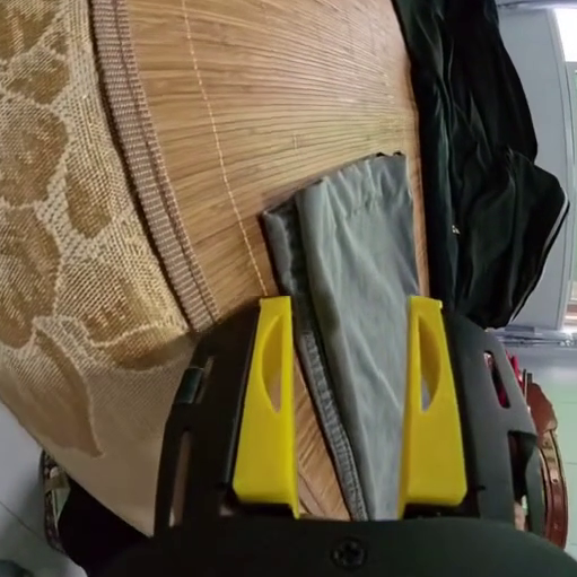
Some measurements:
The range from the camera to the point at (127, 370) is 196mm.
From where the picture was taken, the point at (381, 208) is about 473mm away.
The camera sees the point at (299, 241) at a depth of 302mm.
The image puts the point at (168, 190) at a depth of 192mm.
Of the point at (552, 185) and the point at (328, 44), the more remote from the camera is the point at (552, 185).
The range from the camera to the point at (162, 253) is 193mm.
